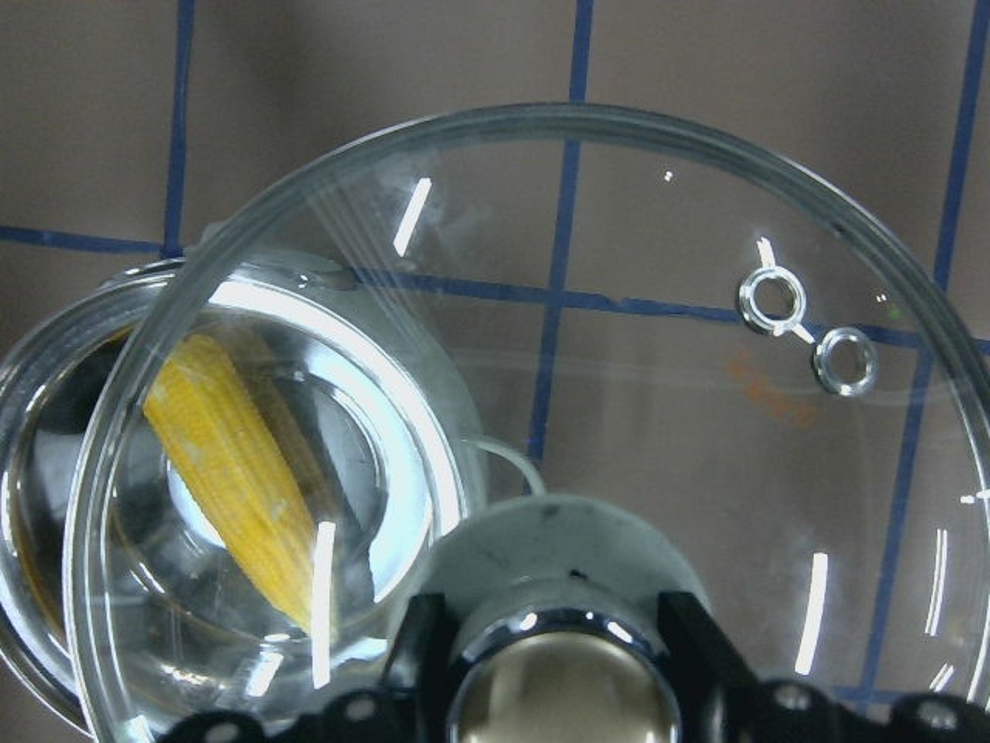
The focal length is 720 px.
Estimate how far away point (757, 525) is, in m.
0.463
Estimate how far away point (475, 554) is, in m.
0.151
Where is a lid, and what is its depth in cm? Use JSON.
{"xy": [665, 313], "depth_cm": 44.9}
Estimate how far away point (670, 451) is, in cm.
45.8
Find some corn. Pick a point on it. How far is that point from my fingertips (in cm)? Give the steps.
Where the fingertips would meet: pixel (551, 630), depth ≈ 16.0 cm
Corn: pixel (214, 437), depth ≈ 32.6 cm
Forward = object depth - fingertip depth = 32.6 - 16.0 = 16.6 cm
Right of the fingertips ≈ -14.0 cm
Down from the fingertips ≈ -2.8 cm
Straight-line distance = √(forward² + right² + down²) = √(16.6² + (-14.0)² + (-2.8)²) = 21.9 cm
